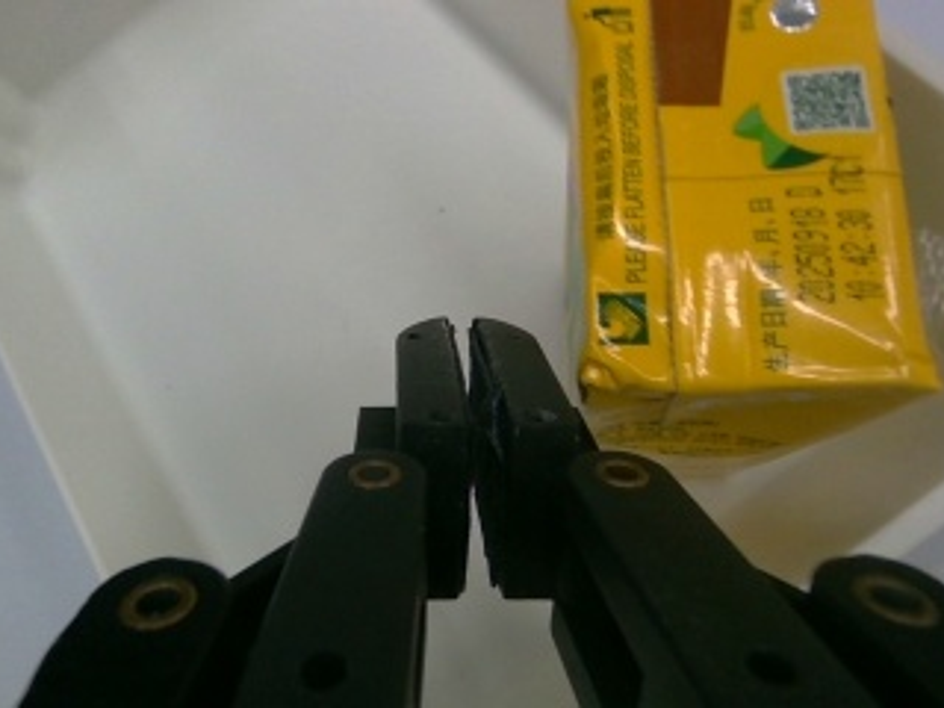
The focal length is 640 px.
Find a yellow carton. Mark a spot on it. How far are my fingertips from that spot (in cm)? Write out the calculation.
Where the fingertips would meet: pixel (474, 390), depth ~ 11.2 cm
Yellow carton: pixel (744, 222), depth ~ 9.4 cm
Forward = object depth - fingertip depth = 9.4 - 11.2 = -1.8 cm
Right of the fingertips ~ 3.9 cm
Down from the fingertips ~ -2.6 cm
Total distance = sqrt(forward**2 + right**2 + down**2) = sqrt((-1.8)**2 + 3.9**2 + (-2.6)**2) = 5.0 cm
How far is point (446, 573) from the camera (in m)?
0.079
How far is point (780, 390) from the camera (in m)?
0.088
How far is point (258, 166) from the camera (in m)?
0.229
